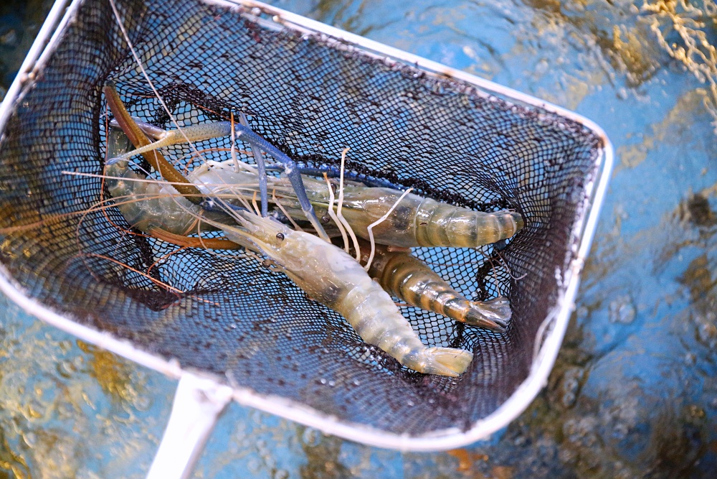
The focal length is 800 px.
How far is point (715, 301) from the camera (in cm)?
55.1
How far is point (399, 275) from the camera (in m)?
0.500
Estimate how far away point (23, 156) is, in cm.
41.5
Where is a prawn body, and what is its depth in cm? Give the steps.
Pixel: (344, 293)
Edge pixels: (236, 213), (460, 373)
Apparent span = √((460 − 236)² + (373 − 213)²) = 275 px
Actual span ≈ 16.5 cm
Depth = focal length × actual span / apparent span = 800 × 16.5 / 275 = 48.0 cm
